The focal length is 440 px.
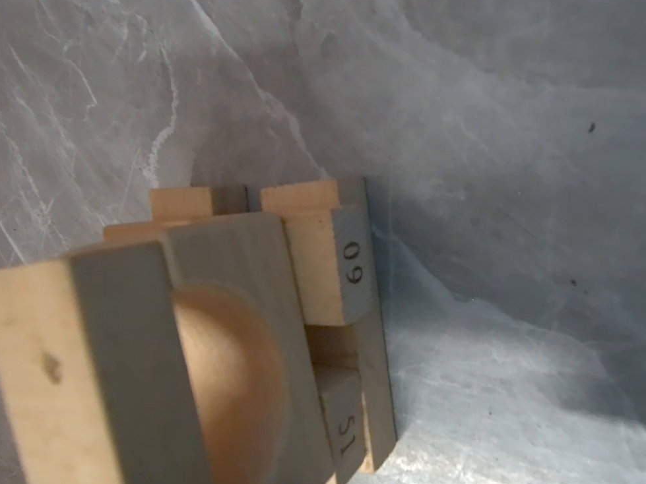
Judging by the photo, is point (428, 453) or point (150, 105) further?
point (150, 105)

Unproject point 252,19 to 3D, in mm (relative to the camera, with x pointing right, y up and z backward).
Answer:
(-18, 59, -138)

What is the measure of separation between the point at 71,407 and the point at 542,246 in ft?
0.307

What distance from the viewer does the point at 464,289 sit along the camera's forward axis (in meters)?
0.111

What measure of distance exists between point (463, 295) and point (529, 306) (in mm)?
17

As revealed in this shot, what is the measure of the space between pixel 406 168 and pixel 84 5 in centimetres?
12.9

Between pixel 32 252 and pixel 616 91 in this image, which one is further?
pixel 32 252

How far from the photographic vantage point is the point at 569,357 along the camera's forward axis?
0.098 metres

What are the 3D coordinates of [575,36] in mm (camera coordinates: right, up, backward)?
(55, 42, -89)

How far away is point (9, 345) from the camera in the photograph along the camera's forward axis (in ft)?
0.261

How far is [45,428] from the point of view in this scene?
0.256 ft

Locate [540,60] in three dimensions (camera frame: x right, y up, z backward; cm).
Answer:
(4.9, 3.9, -9.4)

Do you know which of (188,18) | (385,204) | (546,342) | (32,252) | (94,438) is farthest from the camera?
(32,252)

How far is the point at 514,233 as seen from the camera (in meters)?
0.102

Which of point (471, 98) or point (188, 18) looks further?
point (188, 18)

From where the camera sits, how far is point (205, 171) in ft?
0.514

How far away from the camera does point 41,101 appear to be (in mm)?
198

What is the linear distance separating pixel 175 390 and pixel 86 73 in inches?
5.59

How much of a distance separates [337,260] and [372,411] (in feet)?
0.149

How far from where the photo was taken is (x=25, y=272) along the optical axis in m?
0.074

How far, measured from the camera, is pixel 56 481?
0.079 m

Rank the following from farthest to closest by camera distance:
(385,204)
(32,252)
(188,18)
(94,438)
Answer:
(32,252)
(188,18)
(385,204)
(94,438)
